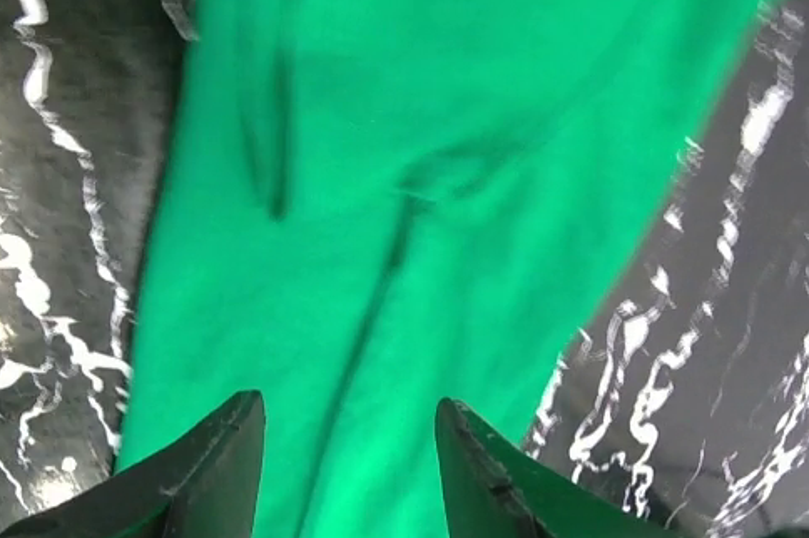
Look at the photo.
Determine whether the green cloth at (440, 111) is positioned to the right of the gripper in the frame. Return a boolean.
True
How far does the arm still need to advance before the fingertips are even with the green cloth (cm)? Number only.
11
